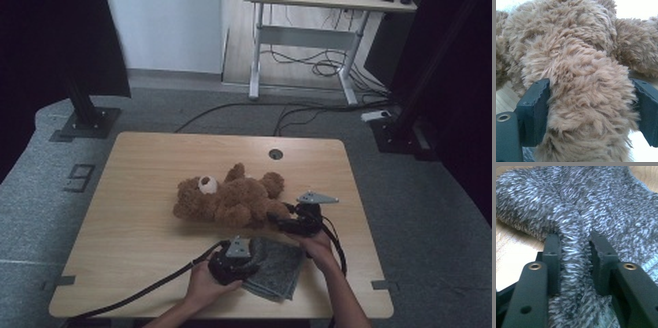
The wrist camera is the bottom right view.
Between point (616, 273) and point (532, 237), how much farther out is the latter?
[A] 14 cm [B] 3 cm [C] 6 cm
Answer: B
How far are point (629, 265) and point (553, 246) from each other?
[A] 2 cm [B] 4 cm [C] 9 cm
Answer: B
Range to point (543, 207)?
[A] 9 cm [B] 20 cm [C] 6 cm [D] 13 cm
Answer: A
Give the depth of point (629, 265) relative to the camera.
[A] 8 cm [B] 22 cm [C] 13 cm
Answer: A
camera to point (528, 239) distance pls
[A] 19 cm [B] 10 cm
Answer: B
